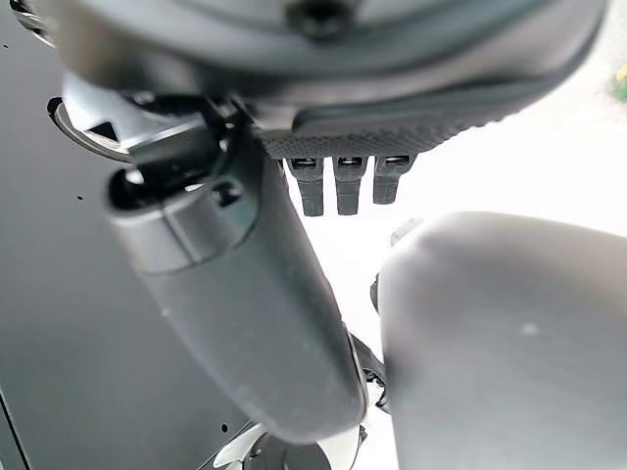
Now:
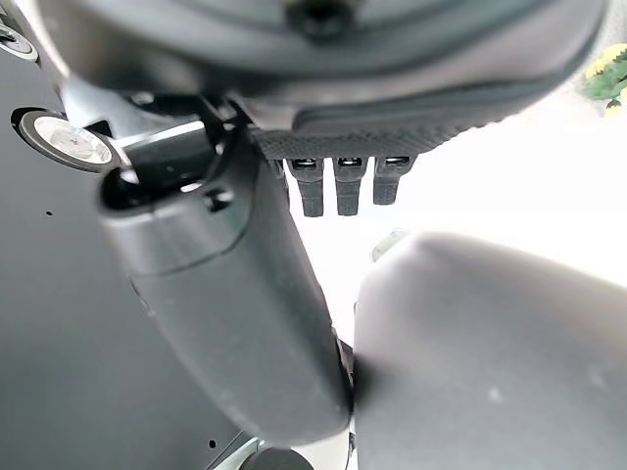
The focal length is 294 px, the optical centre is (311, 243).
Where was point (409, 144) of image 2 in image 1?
on the gripper
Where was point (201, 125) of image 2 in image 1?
moved
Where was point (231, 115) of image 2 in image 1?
on the gripper
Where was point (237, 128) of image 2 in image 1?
on the gripper
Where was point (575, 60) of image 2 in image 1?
on the gripper
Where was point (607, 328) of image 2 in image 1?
out of view
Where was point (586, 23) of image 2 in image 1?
on the gripper
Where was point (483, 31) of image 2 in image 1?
on the gripper
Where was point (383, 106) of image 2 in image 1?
on the gripper
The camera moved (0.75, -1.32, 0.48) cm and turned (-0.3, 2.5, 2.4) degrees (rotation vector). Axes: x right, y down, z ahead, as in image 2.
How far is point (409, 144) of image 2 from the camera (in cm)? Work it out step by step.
Same point in image 1: it moves with the camera, so can't triangulate
Estimated depth ≈ 8.4 cm
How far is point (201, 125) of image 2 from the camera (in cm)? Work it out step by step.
Same point in image 1: it moved, so can't triangulate
Estimated depth ≈ 6.0 cm
